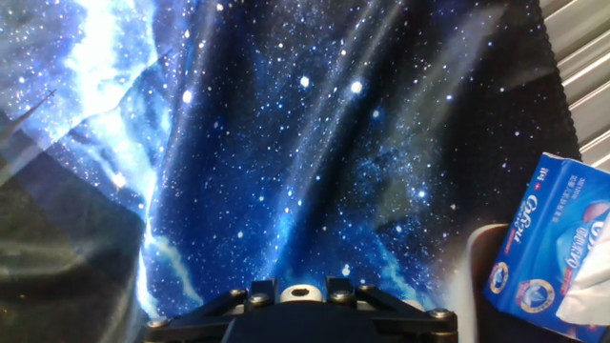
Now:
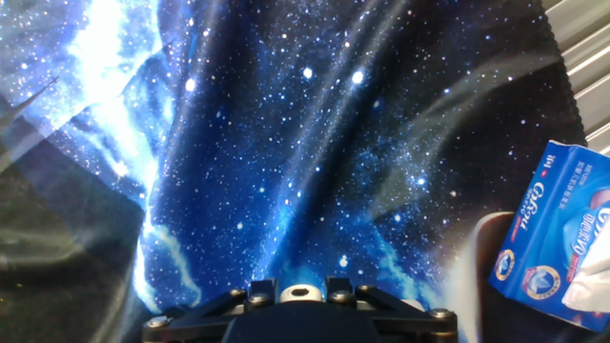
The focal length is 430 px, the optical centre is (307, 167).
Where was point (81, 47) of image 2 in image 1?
[77, 60]
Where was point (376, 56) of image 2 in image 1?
[374, 66]
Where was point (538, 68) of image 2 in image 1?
[532, 79]
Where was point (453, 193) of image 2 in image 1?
[453, 207]
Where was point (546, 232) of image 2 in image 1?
[540, 246]
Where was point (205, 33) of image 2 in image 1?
[200, 45]
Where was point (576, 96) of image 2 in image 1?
[570, 107]
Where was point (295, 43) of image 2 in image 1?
[292, 52]
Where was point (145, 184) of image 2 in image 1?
[144, 194]
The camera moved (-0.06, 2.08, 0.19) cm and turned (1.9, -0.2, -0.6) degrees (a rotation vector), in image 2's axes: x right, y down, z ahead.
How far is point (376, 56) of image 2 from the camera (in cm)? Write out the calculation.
In image 1: (374, 66)
Lens distortion: small
With the camera's turn undone = (374, 66) rotated by (-1.9, 0.2, 0.6) degrees = (376, 82)
Shift in y = 82 - 56 = 26 px
Pixels from centre = 82 - 167 = -85 px
Depth = (focal length × move down - pixels from centre × move ahead) / shift = (430 × 2.08 - (-85) × 0.19) / 26 = (894.4 - (-16.15)) / 26 = 910.55 / 26 = 35.0 cm
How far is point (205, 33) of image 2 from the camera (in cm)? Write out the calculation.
In image 1: (200, 45)
Lens distortion: small
With the camera's turn undone = (200, 45) rotated by (-1.9, 0.2, 0.6) degrees = (204, 59)
Shift in y = 59 - 33 = 26 px
Pixels from centre = 59 - 167 = -108 px
Depth = (focal length × move down - pixels from centre × move ahead) / shift = (430 × 2.08 - (-108) × 0.19) / 26 = (894.4 - (-20.52)) / 26 = 914.92 / 26 = 35.2 cm
